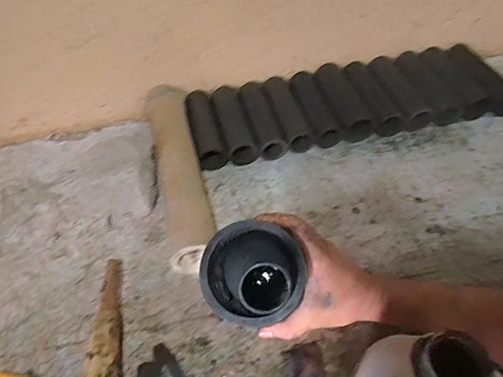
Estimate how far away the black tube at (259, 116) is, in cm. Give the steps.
Endpoints: (247, 83), (277, 158)
Real size ≈ 15.6 cm
Apparent size = √((277 − 247)² + (158 − 83)²) = 81 px
Focal length ≈ 380 px
Distance = focal length × real size / apparent size = 380 × 15.6 / 81 = 73.2 cm
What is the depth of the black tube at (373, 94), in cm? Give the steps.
Endpoints: (354, 61), (393, 134)
Real size ≈ 16.0 cm
Apparent size = √((393 − 354)² + (134 − 61)²) = 83 px
Distance = focal length × real size / apparent size = 380 × 16.0 / 83 = 73.3 cm
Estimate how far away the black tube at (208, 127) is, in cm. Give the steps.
Endpoints: (191, 92), (216, 169)
Real size ≈ 15.5 cm
Apparent size = √((216 − 191)² + (169 − 92)²) = 81 px
Distance = focal length × real size / apparent size = 380 × 15.5 / 81 = 72.7 cm
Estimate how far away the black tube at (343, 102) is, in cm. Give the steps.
Endpoints: (326, 63), (363, 139)
Real size ≈ 16.2 cm
Apparent size = √((363 − 326)² + (139 − 63)²) = 85 px
Distance = focal length × real size / apparent size = 380 × 16.2 / 85 = 72.4 cm
